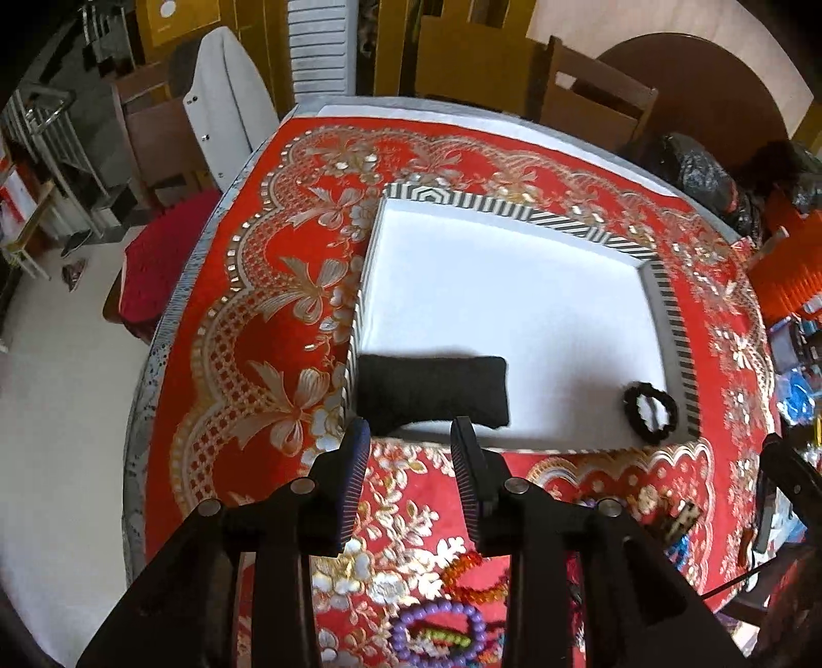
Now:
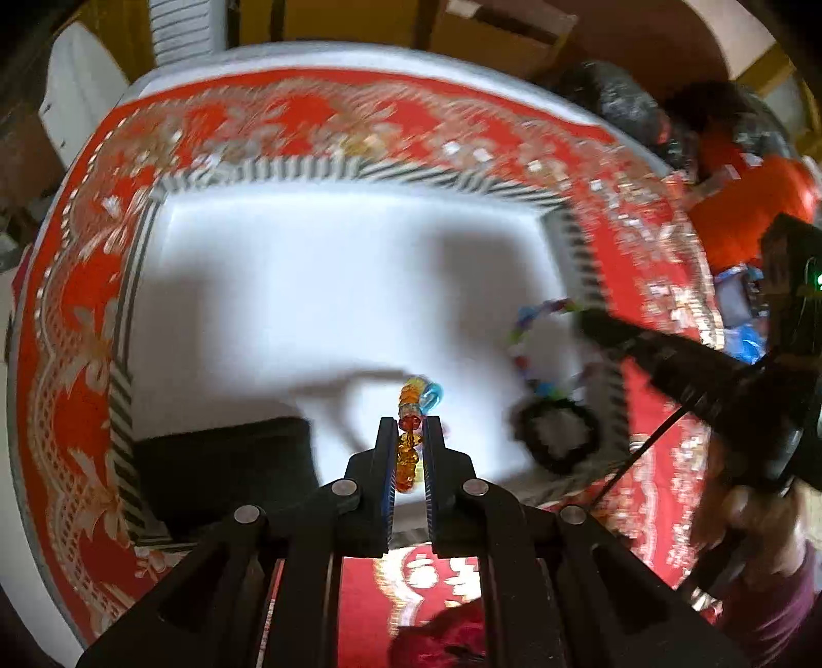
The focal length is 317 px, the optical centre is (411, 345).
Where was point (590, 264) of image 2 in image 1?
[671, 306]
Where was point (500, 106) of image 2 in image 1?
[606, 179]
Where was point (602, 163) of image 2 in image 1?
[682, 229]
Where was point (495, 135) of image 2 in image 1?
[605, 203]
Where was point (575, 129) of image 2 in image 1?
[661, 200]
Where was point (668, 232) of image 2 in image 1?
[731, 288]
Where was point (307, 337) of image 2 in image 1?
[498, 315]
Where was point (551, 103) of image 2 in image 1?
[643, 177]
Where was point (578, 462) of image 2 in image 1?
[663, 438]
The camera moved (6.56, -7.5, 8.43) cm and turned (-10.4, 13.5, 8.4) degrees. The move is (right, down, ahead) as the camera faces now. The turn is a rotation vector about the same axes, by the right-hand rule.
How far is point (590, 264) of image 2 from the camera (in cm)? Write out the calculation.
Match in image 1: (671, 306)
Lens distortion: too large to triangulate
Depth ≈ 22.7 cm
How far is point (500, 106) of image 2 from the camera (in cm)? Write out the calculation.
Match in image 1: (606, 179)
Lens distortion: too large to triangulate
Depth ≈ 32.2 cm
